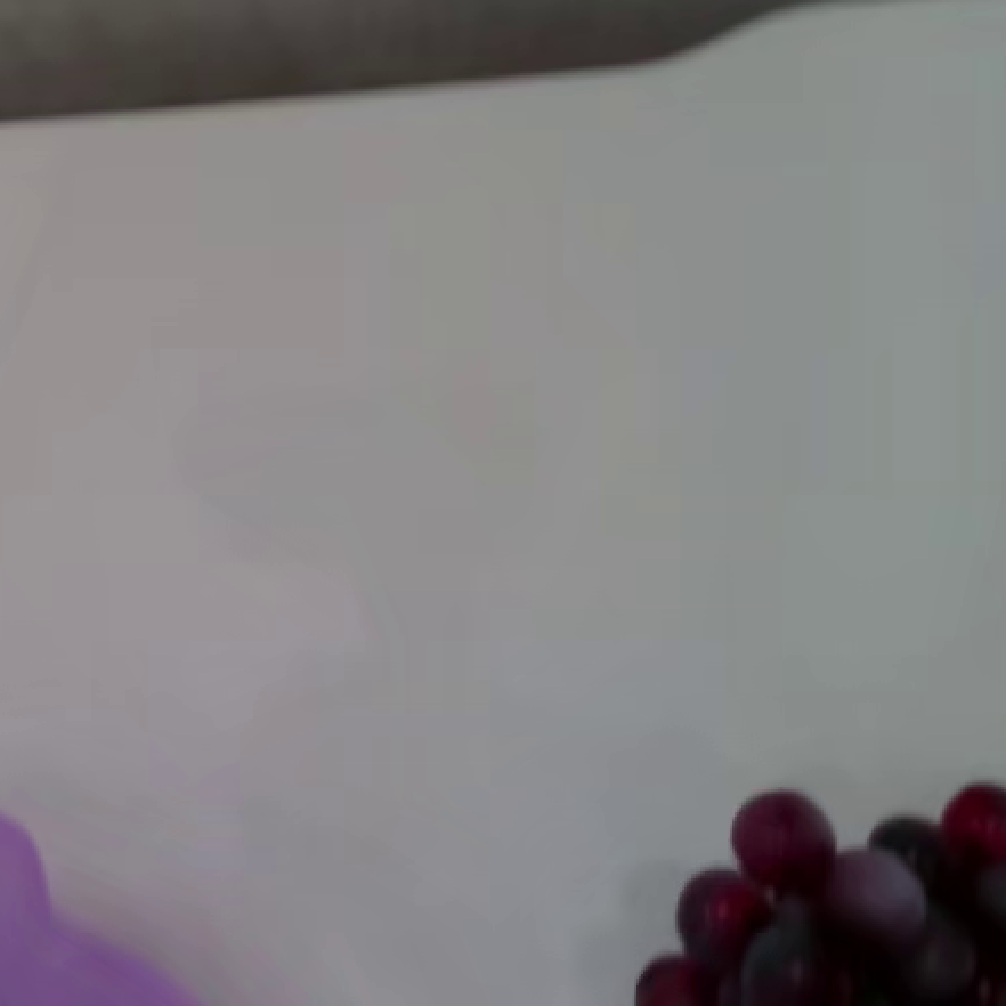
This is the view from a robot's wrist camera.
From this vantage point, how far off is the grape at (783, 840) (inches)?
It's about 10.1 inches away.

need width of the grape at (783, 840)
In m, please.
Somewhere near 0.018 meters.

